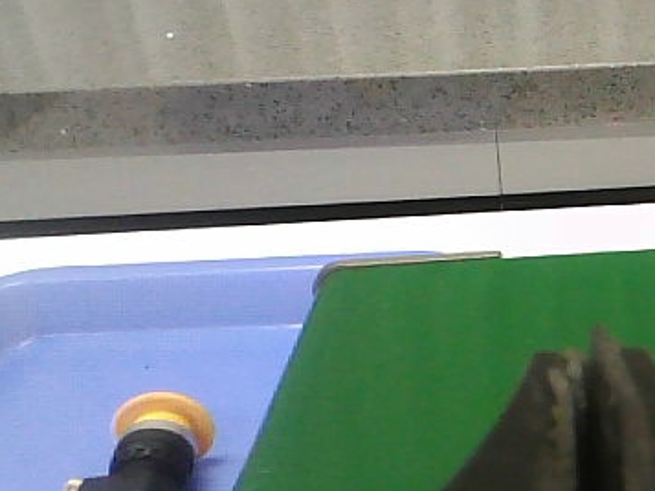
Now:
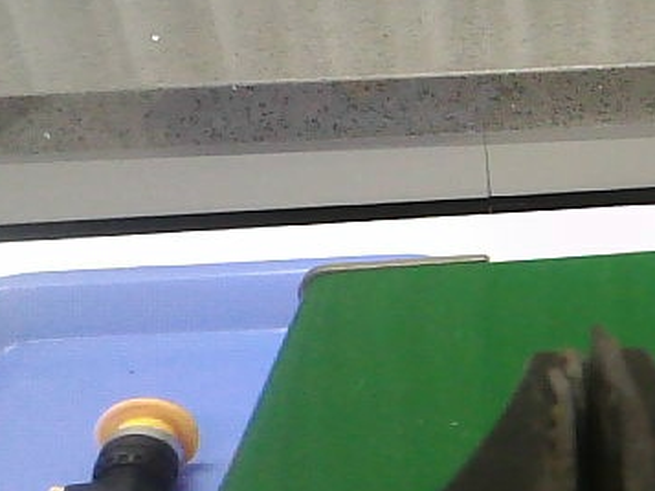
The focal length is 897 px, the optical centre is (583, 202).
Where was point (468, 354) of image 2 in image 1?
[482, 350]
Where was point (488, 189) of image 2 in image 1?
[500, 187]
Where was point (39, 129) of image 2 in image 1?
[55, 125]
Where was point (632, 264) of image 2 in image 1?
[644, 262]
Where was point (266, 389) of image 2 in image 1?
[283, 383]
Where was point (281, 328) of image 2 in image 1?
[296, 324]
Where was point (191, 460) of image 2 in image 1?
[207, 454]
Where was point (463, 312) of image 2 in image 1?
[477, 308]
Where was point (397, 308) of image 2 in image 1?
[411, 304]
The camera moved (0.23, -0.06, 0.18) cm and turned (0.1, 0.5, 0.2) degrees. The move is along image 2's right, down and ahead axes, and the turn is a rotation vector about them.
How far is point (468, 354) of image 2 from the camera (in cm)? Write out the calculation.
In image 1: (482, 350)
Lens distortion: small
With the camera's turn undone = (482, 350) rotated by (-0.1, -0.5, -0.2) degrees = (475, 352)
Shift in x = 475 - 468 = 7 px, too small to triangulate
Estimated depth ≈ 32.5 cm
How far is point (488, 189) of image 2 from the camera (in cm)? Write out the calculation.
In image 1: (500, 187)
Lens distortion: small
With the camera's turn undone = (500, 187) rotated by (-0.1, -0.5, -0.2) degrees = (492, 189)
Shift in x = 492 - 488 = 4 px, too small to triangulate
Estimated depth ≈ 58.0 cm
